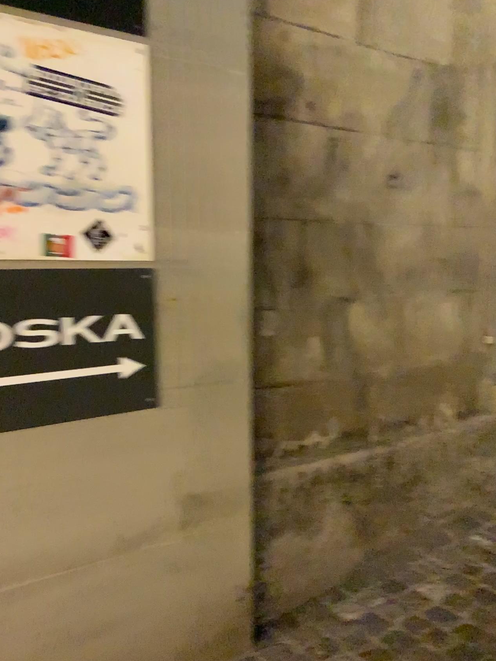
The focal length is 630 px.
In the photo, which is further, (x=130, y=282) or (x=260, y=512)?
(x=260, y=512)

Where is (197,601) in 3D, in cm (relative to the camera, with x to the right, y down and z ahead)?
(-16, 85, 196)

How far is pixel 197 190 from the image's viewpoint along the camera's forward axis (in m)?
1.83

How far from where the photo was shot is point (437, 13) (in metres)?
2.51

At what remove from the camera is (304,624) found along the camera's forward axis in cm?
218

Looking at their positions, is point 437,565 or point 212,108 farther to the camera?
point 437,565

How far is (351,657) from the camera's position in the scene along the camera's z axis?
1998 mm

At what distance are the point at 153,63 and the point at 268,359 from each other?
100cm

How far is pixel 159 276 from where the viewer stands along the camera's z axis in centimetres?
177

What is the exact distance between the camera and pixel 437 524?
8.93ft

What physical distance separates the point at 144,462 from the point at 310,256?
0.94 metres

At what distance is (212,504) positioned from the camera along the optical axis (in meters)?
1.97

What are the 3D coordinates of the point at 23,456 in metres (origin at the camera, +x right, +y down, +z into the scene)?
(-0.57, 0.32, 1.58)

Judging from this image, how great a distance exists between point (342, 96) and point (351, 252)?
560 millimetres

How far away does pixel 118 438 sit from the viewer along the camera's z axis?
1740mm

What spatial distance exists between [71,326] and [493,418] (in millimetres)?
2160

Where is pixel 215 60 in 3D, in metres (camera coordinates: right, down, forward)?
(-0.09, -0.79, 1.84)

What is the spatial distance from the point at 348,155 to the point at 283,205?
0.36 m

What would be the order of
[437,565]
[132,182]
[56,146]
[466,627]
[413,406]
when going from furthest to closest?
[413,406], [437,565], [466,627], [132,182], [56,146]

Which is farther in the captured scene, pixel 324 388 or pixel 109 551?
pixel 324 388

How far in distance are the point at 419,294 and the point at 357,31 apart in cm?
104

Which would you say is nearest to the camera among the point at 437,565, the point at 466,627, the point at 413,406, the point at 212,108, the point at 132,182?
the point at 132,182

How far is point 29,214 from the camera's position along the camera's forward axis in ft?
5.03
